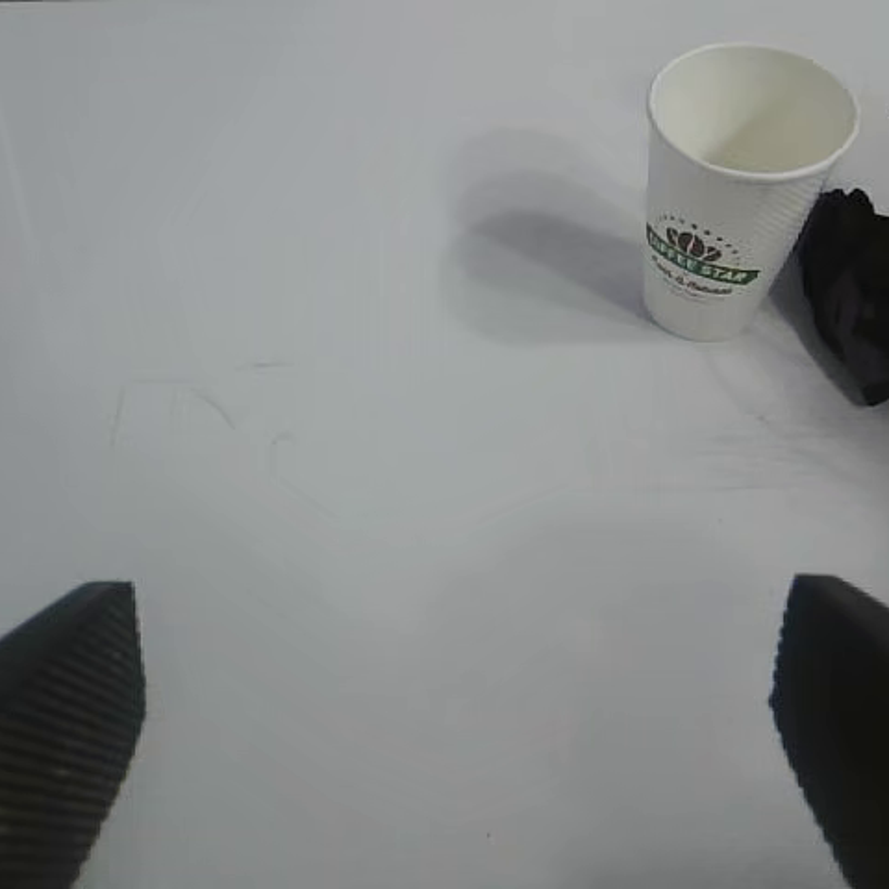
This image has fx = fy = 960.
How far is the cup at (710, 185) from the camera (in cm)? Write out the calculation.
True size ≈ 12.8 cm
Edge pixels: (646, 302), (785, 52)
Size in the image = √((785 − 646)² + (302 − 52)²) = 286 px
Distance = focal length × true size / size in the image = 960 × 12.8 / 286 = 43.0 cm
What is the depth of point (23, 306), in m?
0.505
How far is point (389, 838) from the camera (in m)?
0.353
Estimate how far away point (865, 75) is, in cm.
60.0
